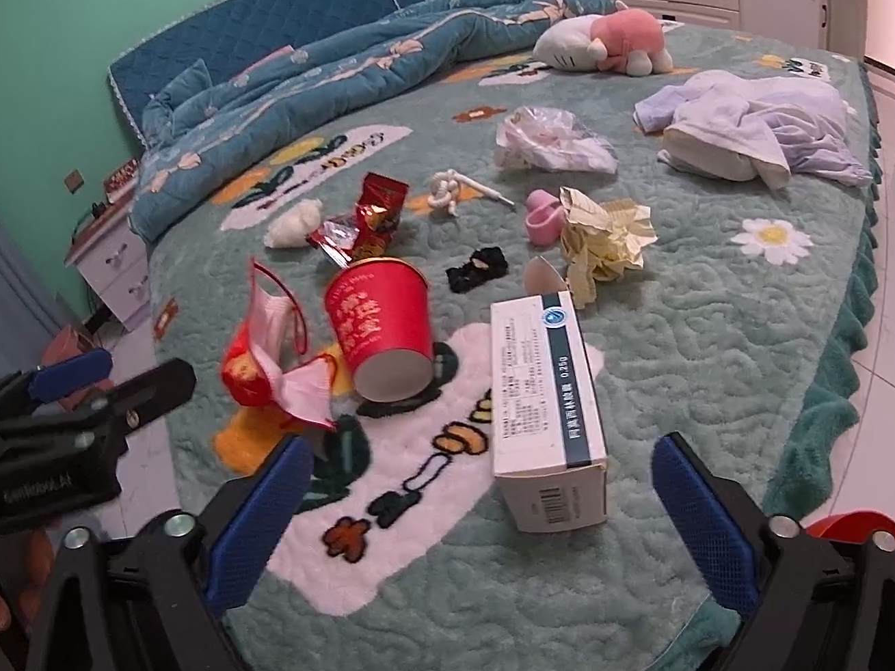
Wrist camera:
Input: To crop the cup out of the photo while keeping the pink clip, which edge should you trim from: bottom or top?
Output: bottom
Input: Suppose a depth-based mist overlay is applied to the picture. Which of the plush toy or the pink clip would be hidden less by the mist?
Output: the pink clip
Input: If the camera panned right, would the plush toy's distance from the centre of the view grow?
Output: no
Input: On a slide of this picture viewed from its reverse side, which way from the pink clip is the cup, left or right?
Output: right
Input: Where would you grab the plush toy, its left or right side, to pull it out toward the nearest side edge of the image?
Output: right
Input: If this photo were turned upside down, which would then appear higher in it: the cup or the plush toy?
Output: the cup
